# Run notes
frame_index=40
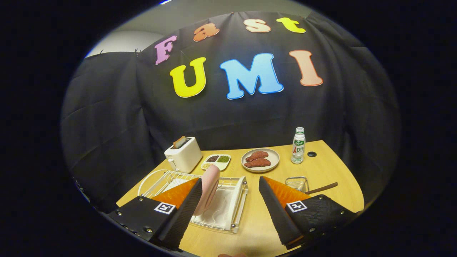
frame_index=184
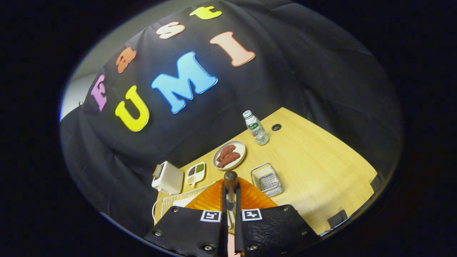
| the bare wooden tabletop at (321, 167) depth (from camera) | 26.7 cm |
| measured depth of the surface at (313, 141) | 36.7 cm |
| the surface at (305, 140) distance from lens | 39.6 cm |
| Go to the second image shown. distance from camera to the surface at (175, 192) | 49.7 cm |
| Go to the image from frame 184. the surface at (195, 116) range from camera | 65.5 cm |
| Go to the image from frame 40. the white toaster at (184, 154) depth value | 55.5 cm |
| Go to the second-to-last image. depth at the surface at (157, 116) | 82.1 cm |
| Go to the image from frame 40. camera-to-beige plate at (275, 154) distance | 56.5 cm |
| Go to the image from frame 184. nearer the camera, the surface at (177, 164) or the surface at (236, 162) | the surface at (236, 162) |
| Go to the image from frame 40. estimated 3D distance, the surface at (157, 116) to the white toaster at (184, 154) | 54.1 cm |
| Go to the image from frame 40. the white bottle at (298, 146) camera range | 43.2 cm |
